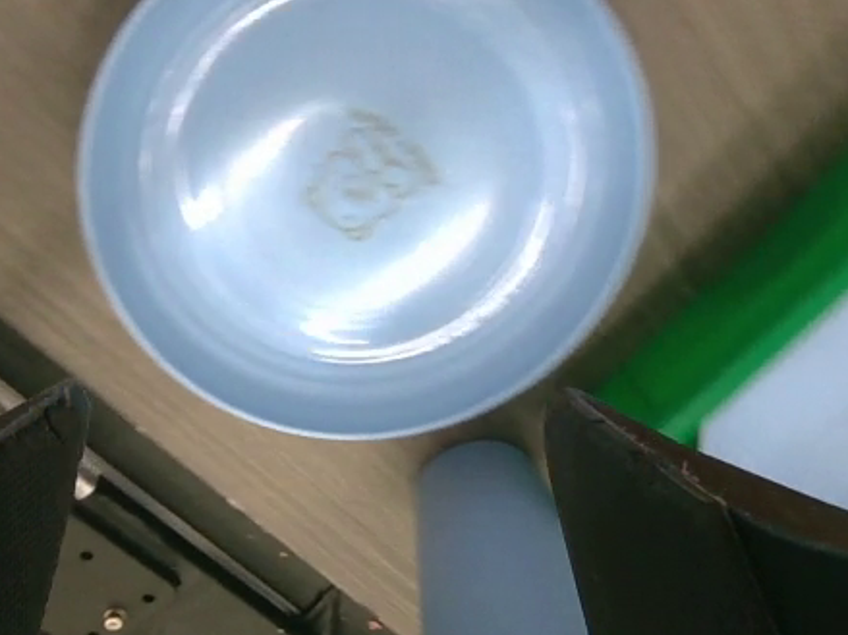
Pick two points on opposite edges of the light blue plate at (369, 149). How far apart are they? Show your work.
True size ~ 19.9 cm
Edges: (80, 165), (653, 165)
Apparent size = 653 - 80 = 573 px
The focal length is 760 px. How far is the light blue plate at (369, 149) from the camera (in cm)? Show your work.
Distance from the camera = focal length * true size / apparent size = 760 * 19.9 / 573 = 26.4 cm
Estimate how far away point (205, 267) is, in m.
0.302
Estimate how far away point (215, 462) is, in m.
0.349
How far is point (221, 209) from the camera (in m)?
0.291
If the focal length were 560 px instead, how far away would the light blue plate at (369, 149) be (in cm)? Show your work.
Distance from the camera = focal length * true size / apparent size = 560 * 19.9 / 573 = 19.4 cm
